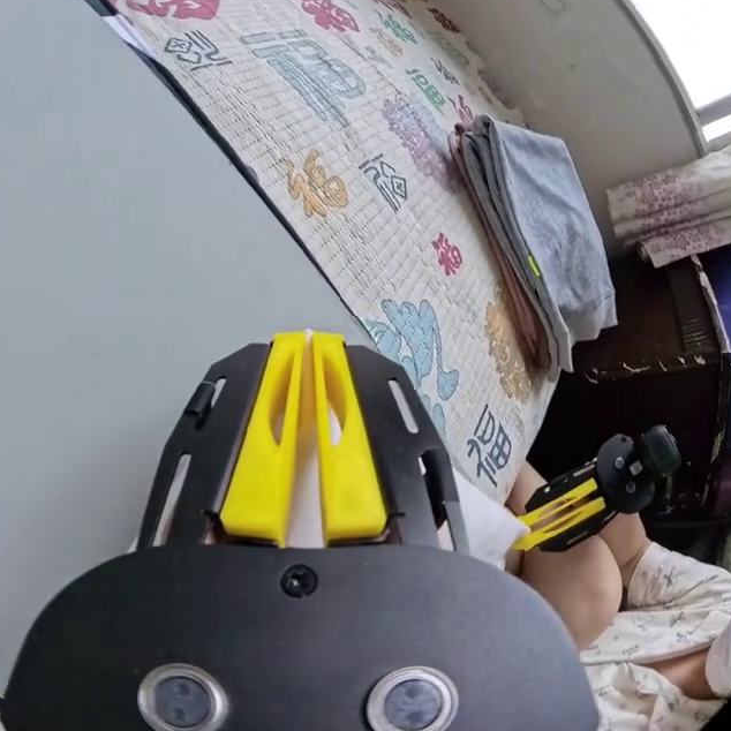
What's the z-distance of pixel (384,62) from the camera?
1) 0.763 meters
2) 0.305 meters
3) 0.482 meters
3
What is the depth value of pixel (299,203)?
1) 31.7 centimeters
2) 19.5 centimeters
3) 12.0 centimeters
1
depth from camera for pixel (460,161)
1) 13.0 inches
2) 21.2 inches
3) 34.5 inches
2
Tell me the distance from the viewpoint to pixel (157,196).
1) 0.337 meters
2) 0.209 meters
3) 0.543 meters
2
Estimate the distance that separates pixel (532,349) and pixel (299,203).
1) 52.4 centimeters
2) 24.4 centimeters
1
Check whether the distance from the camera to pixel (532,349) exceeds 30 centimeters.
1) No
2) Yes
2
